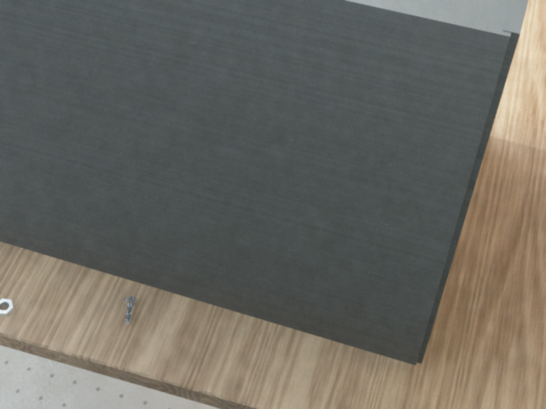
quick q: the nut @ (9, 310) under 70 inches from the cam? Yes
Depth estimate for the point at (377, 92), please. (Unit: inches) Roughly is fine. Tell me briefly. The estimated depth of the point at (377, 92) from the camera is 23 inches.
does the camera sit more than 20 inches from the bolt @ (130, 303) Yes
Quick one: depth of the point at (3, 152) in inches? Roughly is fine. Tell me briefly. Measured from the camera, the point at (3, 152) is 31 inches away.
Check whether the distance from the camera to the point at (338, 229) exceeds 20 inches. Yes
